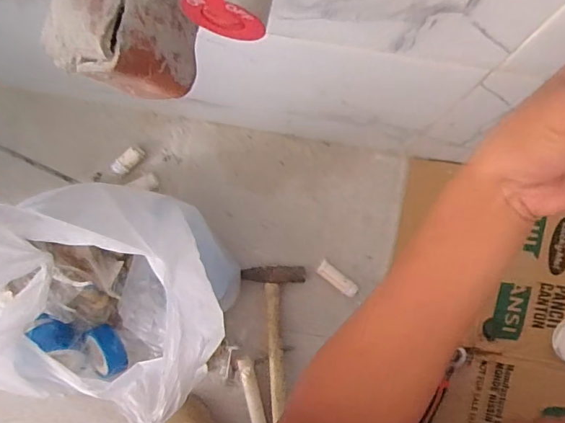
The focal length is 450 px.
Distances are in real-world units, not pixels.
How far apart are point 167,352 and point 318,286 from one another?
0.913 ft

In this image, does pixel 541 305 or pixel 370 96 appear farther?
pixel 541 305

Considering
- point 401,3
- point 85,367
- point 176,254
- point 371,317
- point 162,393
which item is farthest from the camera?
point 85,367

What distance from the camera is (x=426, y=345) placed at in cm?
30.4

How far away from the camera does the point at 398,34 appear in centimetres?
31.7

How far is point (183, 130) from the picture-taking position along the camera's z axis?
654mm

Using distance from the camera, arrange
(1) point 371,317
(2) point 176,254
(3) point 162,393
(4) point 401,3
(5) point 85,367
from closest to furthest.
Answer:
(4) point 401,3
(1) point 371,317
(3) point 162,393
(2) point 176,254
(5) point 85,367

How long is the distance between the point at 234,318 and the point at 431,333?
36.2 cm

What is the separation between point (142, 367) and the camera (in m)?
0.502

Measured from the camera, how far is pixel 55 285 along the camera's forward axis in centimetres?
50.3

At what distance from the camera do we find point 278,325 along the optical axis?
0.605 meters

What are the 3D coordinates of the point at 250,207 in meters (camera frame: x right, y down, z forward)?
(-0.042, 0.000, 0.625)

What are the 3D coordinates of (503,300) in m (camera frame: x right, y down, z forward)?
(0.305, 0.125, 0.593)

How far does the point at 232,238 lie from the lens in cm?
61.6

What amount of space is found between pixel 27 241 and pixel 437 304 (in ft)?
1.176

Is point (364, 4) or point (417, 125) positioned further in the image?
point (417, 125)

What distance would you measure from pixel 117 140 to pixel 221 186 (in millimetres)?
160

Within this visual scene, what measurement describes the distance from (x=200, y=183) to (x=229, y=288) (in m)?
0.149

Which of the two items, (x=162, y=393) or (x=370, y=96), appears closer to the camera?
(x=162, y=393)

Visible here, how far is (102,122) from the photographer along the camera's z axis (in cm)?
65.7

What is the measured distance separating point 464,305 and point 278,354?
13.99 inches

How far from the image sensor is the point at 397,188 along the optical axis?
631 millimetres

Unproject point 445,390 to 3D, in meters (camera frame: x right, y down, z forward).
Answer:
(0.230, 0.254, 0.589)
